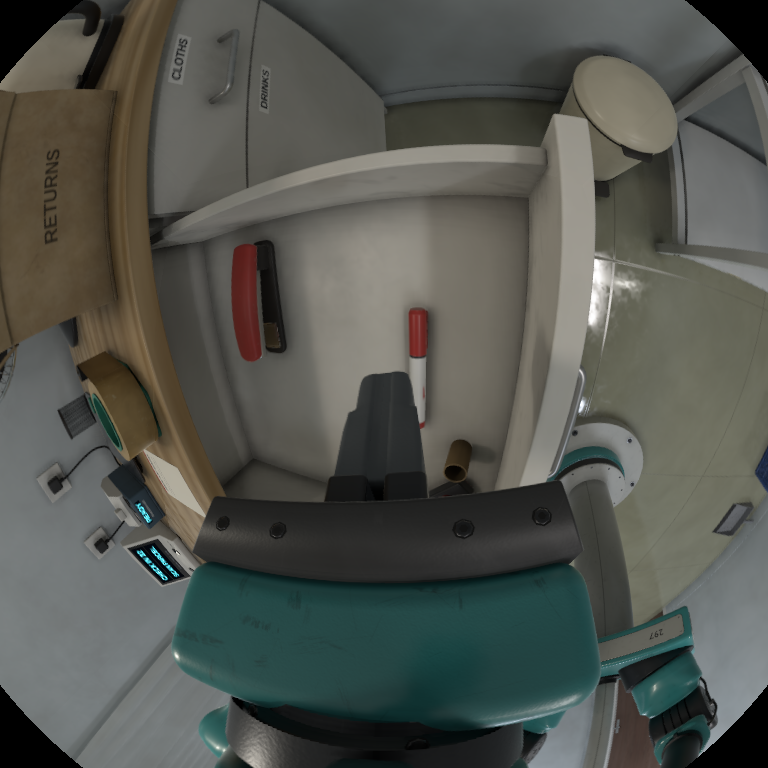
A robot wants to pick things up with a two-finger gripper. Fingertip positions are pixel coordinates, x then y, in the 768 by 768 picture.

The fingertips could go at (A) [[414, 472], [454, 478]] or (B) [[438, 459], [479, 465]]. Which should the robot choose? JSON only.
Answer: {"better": "B", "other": "misses"}

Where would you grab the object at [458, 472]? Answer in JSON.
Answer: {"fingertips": [[439, 451], [479, 460]]}

